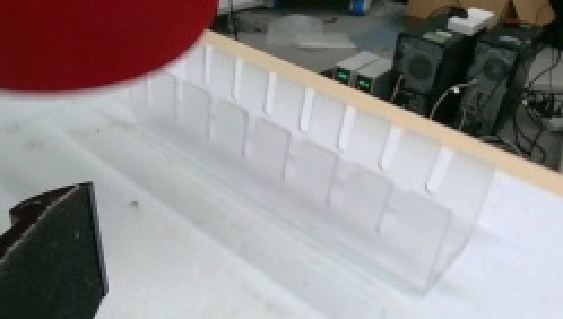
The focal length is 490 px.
[request] Of the two, the point at (559,216) and the point at (310,3), which is closest to the camera?
[reply] The point at (559,216)
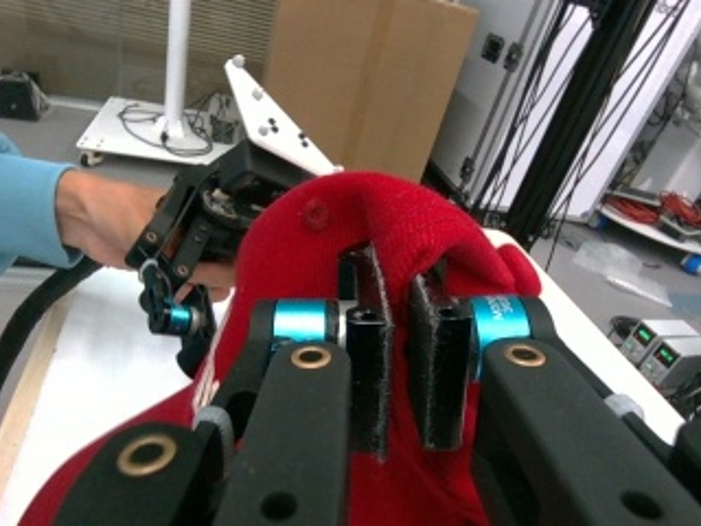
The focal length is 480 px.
[request] Of the two, the point at (581,187) and the point at (3,180), which is closest to the camera?
[reply] The point at (3,180)
